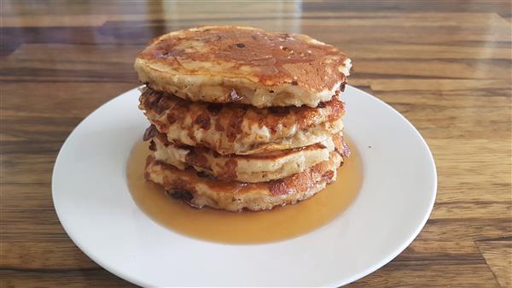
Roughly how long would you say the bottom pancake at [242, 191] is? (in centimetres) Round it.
11 cm
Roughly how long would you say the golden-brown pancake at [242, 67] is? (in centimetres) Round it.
12 cm
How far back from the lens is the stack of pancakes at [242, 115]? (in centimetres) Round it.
40 cm
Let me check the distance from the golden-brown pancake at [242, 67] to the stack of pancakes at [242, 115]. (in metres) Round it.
0.03 m
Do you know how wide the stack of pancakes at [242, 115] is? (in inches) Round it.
5 in
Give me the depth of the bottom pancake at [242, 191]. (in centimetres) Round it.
42 cm
